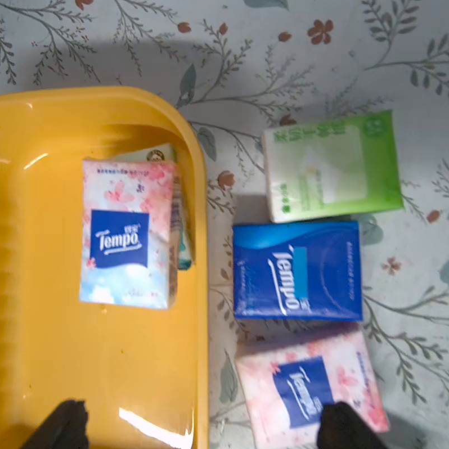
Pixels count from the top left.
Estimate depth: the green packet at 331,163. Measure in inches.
About 9 inches.

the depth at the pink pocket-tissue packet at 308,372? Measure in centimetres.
About 21 centimetres from the camera.

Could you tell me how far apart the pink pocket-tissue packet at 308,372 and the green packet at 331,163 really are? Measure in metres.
0.11 metres or so.

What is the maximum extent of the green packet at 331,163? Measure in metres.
0.07 metres end to end.

